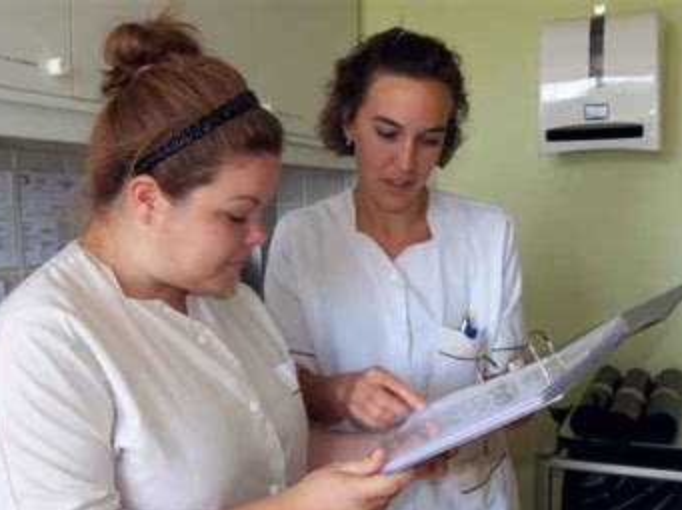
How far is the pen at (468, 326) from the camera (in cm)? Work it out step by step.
Edge pixels: (464, 312), (476, 338)
Physical size across the view ≈ 4.6 cm
Size in pixels = √((476 - 464)² + (338 - 312)²) = 29 px
Focal length ≈ 780 px
Distance = focal length · physical size / size in pixels = 780 · 4.6 / 29 = 123.7 cm
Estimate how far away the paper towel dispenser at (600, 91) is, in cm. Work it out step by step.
Edge pixels: (599, 15), (599, 150)
Physical size across the view ≈ 31.3 cm
Size in pixels = 150 - 15 = 135 px
Distance = focal length · physical size / size in pixels = 780 · 31.3 / 135 = 180.8 cm
